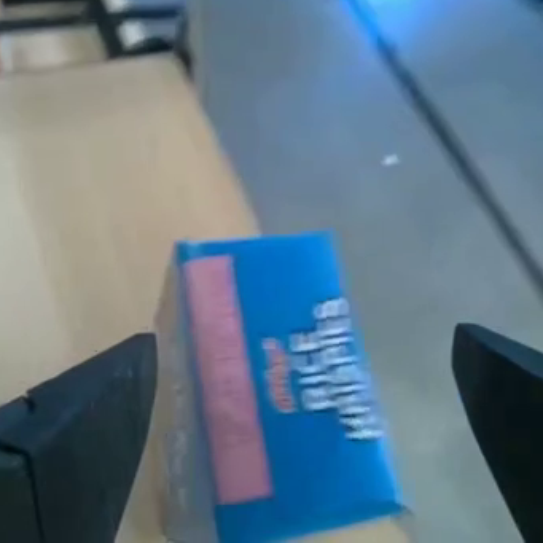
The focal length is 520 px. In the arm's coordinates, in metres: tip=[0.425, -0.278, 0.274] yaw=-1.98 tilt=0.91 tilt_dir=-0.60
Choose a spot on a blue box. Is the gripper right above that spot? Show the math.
Blue box: pixel (282, 392)
Spot straight below the gripper: (294, 359)
Error right in the image ≈ -0.003 m
Error up in the image ≈ -0.008 m
Image right, in the arm's axes = (cos(yaw), sin(yaw)) = (cos(-1.98), sin(-1.98)) = (-0.398, -0.917)
Image up, in the arm's axes = (-sin(yaw), cos(yaw)) = (0.917, -0.398)
Move = error right · image right + error up · image up = -0.003 · (-0.398, -0.917) + (-0.008) · (0.917, -0.398) = (-0.006, 0.006) m
Goal = tip + move = (0.425, -0.278) + (-0.006, 0.006) = (0.419, -0.272) m
Length of the move = √((-0.006)² + 0.006²) = 0.008 m
Lined up (within 0.02 m)? 0.008 < 0.02, so yes
